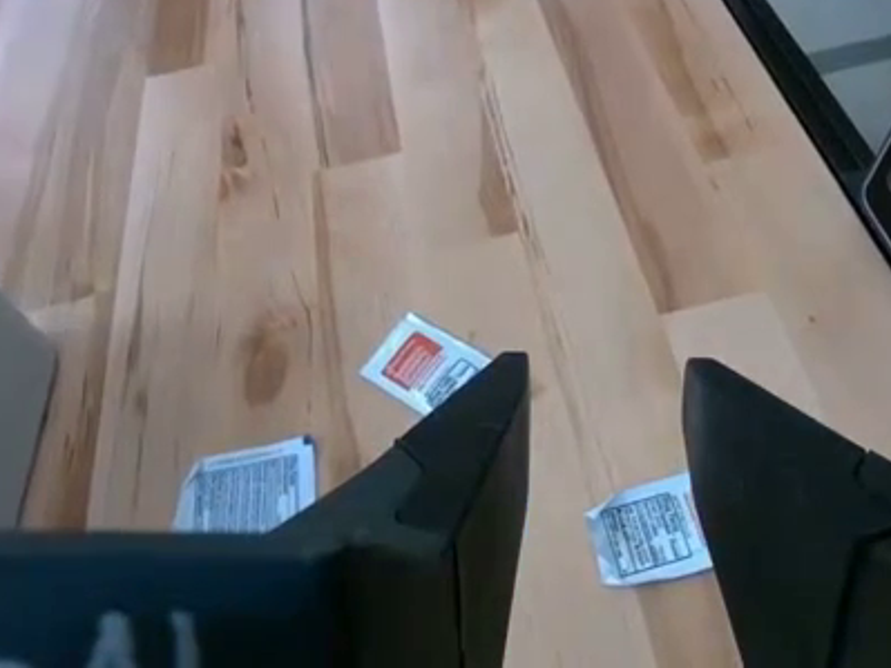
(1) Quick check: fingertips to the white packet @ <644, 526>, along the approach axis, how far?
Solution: 10.0 centimetres
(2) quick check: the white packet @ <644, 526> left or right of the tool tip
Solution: right
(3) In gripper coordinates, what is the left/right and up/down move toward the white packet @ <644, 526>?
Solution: right by 2.0 centimetres and down by 10.5 centimetres
